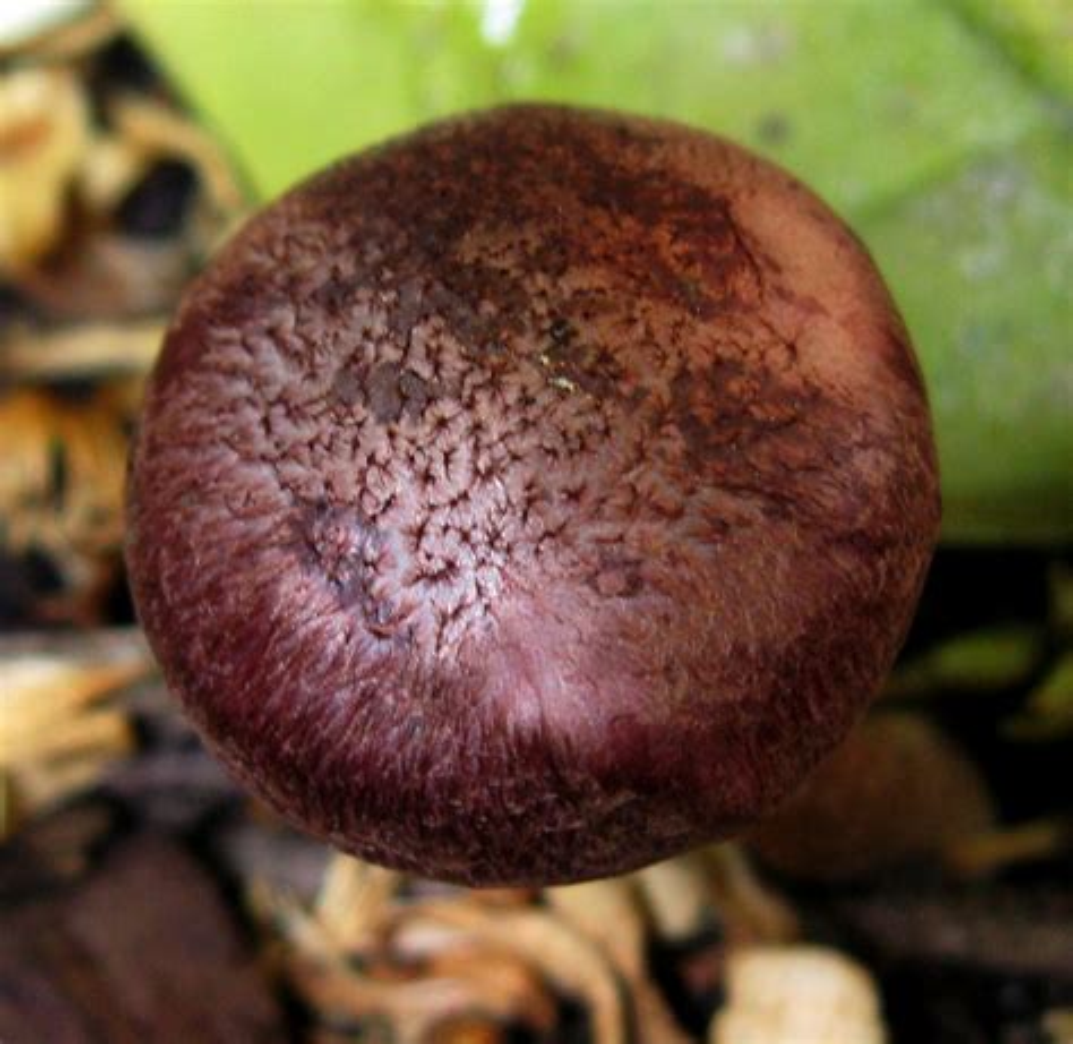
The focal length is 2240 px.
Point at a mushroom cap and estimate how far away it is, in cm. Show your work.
Position in the image: (535, 494)
Edges: (161, 657), (902, 324)
Size in the image = sqrt((902 - 161)**2 + (657 - 324)**2) = 812 px
Physical size ~ 4.4 cm
Depth = focal length * physical size / size in the image = 2240 * 4.4 / 812 = 12.1 cm
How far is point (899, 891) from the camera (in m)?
0.168
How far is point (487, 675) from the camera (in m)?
0.119
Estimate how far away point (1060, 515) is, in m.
0.170
